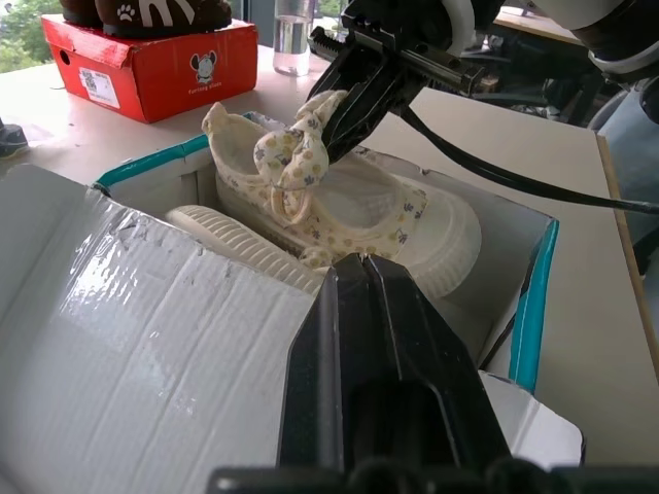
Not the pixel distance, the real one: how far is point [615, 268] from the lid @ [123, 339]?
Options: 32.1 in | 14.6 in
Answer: 14.6 in
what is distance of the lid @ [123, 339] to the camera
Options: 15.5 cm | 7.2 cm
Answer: 15.5 cm
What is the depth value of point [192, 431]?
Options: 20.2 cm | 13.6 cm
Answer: 13.6 cm
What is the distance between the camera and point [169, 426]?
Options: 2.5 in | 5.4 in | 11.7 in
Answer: 5.4 in
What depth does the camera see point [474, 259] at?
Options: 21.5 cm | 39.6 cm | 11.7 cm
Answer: 21.5 cm
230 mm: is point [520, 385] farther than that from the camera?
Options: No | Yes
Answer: No
